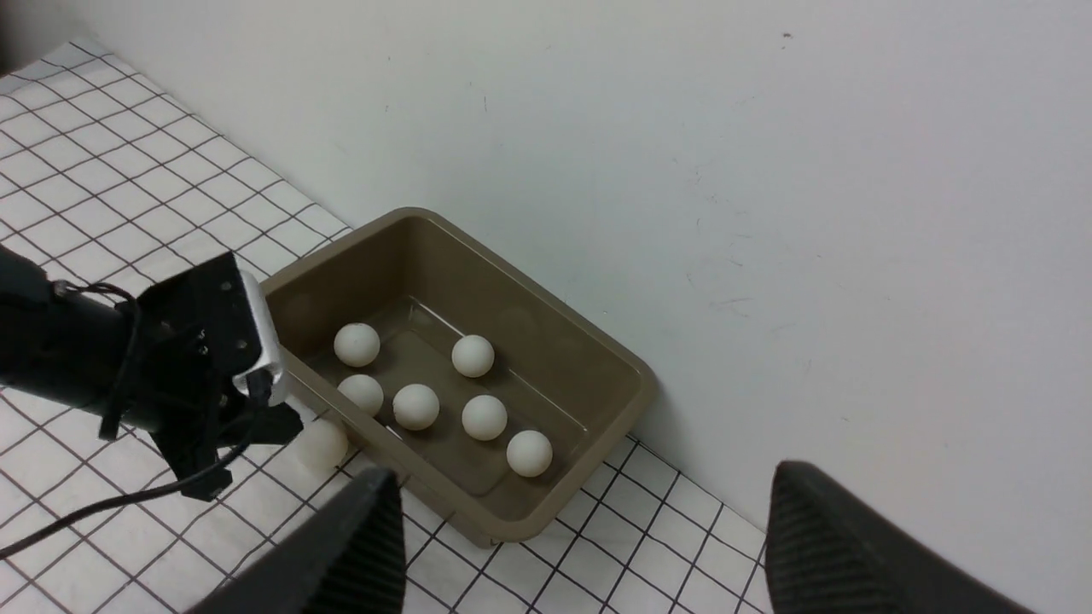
Q: What's the actual width across the white table tennis ball at column 529, row 446?
A) 3.8 centimeters
B) 1.3 centimeters
C) 2.2 centimeters
A: A) 3.8 centimeters
